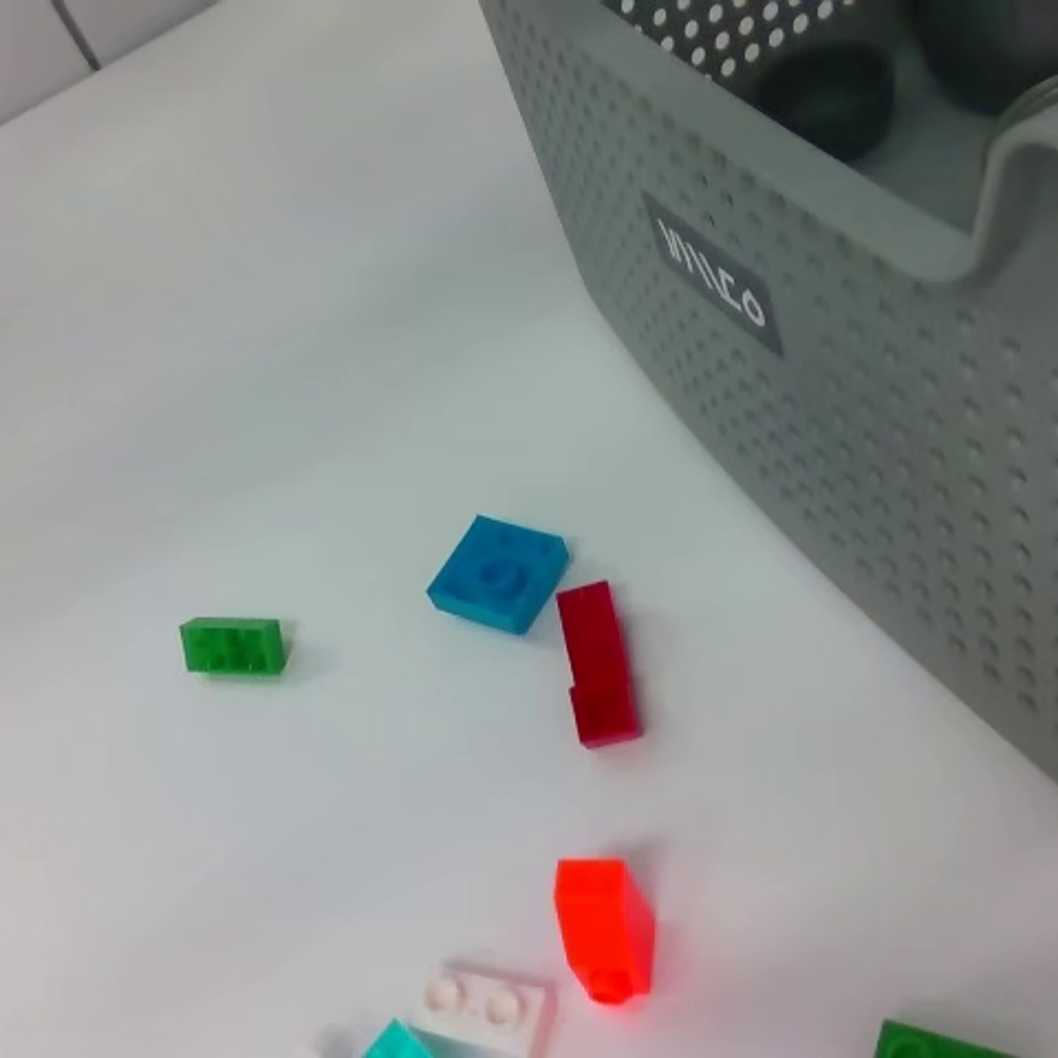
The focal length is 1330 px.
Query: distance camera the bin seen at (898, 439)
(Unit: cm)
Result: Approximately 26 centimeters.
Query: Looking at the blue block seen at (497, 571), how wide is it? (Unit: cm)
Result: I'd estimate 3 centimeters.
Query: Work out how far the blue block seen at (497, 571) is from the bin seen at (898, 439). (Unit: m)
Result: Approximately 0.16 meters.
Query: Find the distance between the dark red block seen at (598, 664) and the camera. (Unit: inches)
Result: 14 inches from the camera.
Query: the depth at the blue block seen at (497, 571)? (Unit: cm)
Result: The depth is 40 centimeters.
